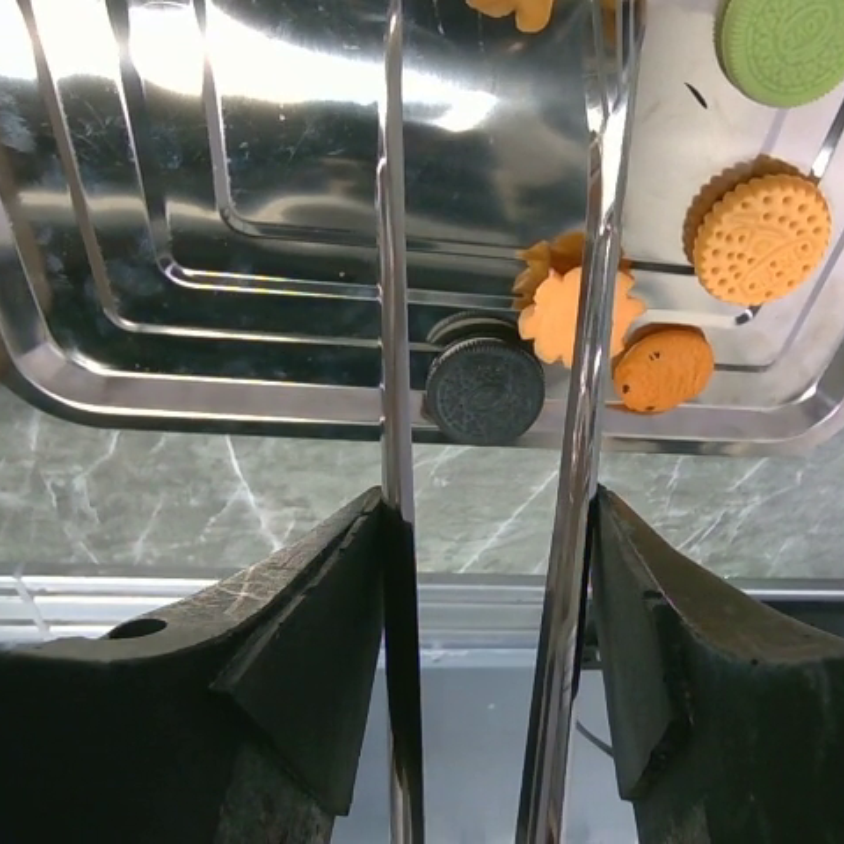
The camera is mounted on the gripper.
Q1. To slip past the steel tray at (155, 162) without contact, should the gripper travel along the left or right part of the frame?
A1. right

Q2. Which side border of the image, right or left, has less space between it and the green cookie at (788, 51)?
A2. right

